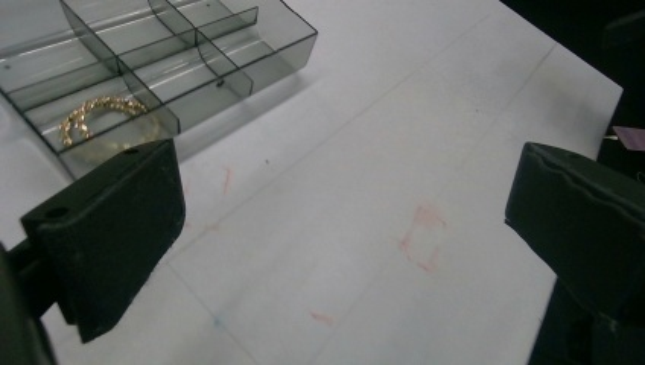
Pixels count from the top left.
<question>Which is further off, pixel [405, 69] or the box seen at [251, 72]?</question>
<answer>pixel [405, 69]</answer>
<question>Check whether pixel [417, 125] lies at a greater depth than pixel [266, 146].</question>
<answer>yes</answer>
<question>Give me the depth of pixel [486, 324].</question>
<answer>approximately 21.6 cm</answer>
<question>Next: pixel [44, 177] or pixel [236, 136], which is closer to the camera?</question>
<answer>pixel [44, 177]</answer>
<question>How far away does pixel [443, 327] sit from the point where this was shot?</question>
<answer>approximately 20.6 cm</answer>
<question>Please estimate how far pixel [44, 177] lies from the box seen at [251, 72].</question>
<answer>approximately 13.2 cm</answer>
